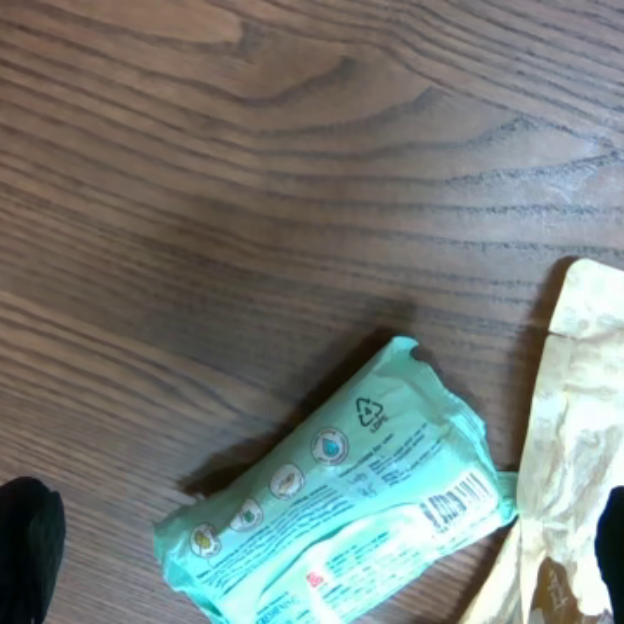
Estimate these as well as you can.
| the snack bag @ [377, 491] sideways distance from gripper | 0.8 inches to the right |
| sensor-to-snack bag @ [377, 491] distance | 7.6 inches |
